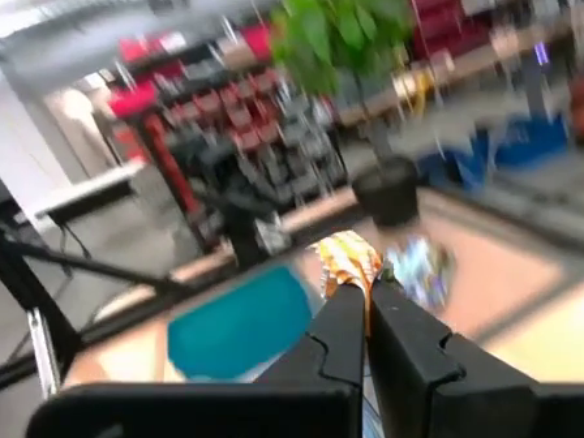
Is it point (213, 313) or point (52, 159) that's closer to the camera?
point (213, 313)
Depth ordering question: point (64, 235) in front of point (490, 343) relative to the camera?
no
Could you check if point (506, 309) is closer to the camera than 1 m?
yes
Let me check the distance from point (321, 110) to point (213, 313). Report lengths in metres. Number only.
1.72
